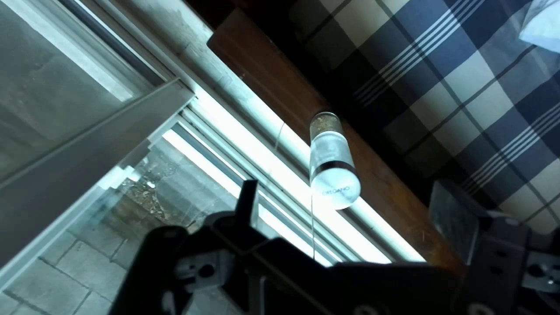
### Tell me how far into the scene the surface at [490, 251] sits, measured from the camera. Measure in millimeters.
93 millimeters

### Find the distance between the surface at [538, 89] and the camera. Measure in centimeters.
64.3 centimeters

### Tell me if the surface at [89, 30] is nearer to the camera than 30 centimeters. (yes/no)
no

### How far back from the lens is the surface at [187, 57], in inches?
18.3 inches

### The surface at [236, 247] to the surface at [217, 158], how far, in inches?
15.9 inches

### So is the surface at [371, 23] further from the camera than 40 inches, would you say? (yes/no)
no

